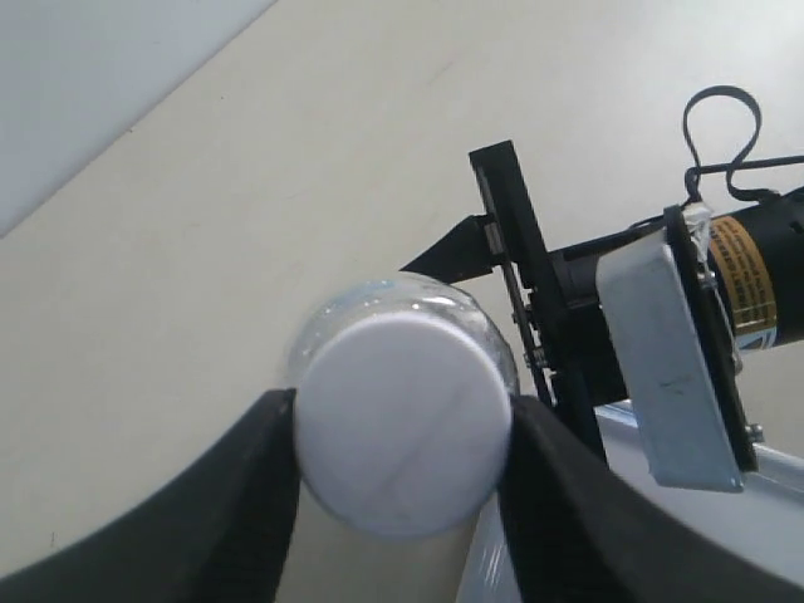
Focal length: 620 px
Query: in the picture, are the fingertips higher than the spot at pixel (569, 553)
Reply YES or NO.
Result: YES
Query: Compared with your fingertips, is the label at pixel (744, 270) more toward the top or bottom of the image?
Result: top
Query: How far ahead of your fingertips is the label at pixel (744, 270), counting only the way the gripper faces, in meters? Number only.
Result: 0.111
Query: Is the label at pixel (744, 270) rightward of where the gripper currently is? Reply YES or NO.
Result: YES
